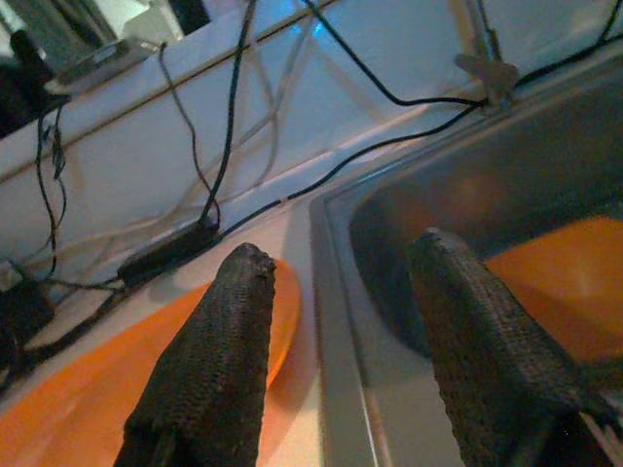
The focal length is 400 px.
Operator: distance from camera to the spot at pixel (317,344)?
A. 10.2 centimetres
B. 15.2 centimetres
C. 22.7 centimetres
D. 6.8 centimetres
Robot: C
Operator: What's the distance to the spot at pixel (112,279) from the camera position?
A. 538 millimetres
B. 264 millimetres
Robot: A
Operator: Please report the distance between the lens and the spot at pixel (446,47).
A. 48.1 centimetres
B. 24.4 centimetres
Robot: A
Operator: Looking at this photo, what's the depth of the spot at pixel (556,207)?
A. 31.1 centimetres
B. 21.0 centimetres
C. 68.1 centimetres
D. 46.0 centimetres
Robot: D
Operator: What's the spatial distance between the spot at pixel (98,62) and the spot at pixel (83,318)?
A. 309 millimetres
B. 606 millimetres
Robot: A
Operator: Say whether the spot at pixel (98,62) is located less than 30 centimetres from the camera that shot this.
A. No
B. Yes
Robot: A
